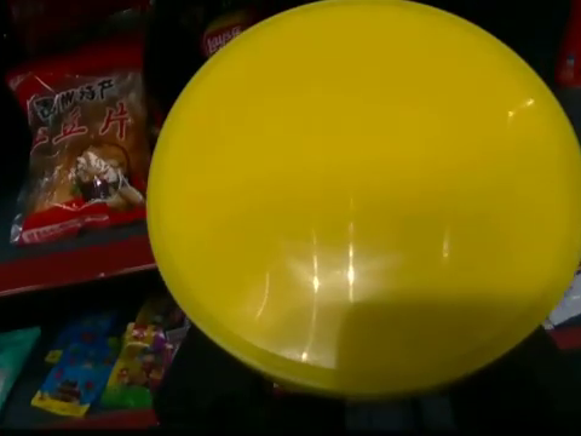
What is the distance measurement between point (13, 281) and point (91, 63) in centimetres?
29.0

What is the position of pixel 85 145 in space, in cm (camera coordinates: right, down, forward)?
(-24.4, -8.6, 49.3)

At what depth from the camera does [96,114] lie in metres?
0.509

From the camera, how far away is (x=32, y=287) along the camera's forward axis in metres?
0.493

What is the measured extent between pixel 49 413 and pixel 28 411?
0.194 feet

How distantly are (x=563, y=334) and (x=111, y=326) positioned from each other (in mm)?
920

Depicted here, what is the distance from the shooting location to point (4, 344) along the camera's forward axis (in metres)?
0.958

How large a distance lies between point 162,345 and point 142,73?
52.9 cm

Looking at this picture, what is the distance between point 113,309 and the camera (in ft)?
3.020

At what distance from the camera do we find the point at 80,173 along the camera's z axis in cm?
48.8

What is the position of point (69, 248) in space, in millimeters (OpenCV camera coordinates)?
(-256, 37, 480)

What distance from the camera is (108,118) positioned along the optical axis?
0.506 m

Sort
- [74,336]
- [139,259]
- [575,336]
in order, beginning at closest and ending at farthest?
[139,259], [575,336], [74,336]

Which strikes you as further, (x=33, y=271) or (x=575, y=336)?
(x=575, y=336)

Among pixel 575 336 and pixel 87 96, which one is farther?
pixel 575 336

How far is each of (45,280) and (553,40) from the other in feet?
2.731

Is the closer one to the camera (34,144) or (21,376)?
(34,144)

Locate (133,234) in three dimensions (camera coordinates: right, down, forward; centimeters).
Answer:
(-17.8, 1.9, 46.8)

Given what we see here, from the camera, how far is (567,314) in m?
0.695

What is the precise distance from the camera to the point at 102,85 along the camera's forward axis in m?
0.527

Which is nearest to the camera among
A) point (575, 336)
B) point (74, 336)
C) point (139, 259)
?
point (139, 259)

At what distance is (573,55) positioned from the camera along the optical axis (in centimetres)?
52.3

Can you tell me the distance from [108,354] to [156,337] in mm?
109
